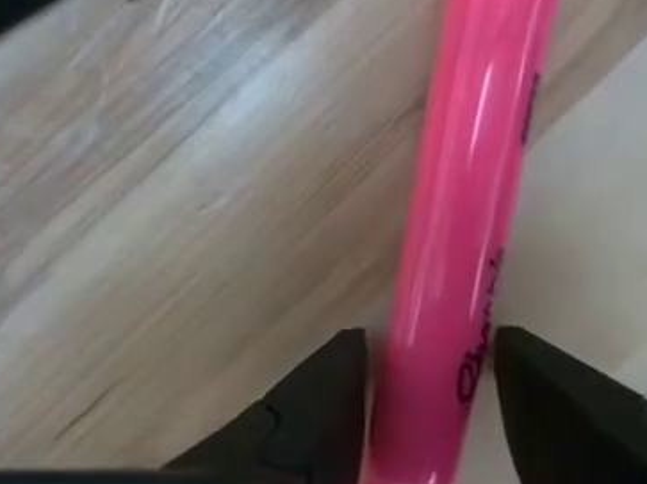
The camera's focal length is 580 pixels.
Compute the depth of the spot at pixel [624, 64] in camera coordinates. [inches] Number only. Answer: 4.1
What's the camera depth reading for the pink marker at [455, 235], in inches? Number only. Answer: 3.6
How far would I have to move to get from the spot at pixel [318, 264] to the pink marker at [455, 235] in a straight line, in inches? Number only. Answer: 1.0
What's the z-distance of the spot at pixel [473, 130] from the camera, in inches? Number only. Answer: 3.6
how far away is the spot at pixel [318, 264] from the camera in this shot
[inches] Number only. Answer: 4.2
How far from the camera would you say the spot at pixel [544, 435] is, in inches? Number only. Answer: 3.2
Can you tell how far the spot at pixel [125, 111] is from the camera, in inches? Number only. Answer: 4.1
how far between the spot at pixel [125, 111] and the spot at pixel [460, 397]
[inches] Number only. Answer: 3.0
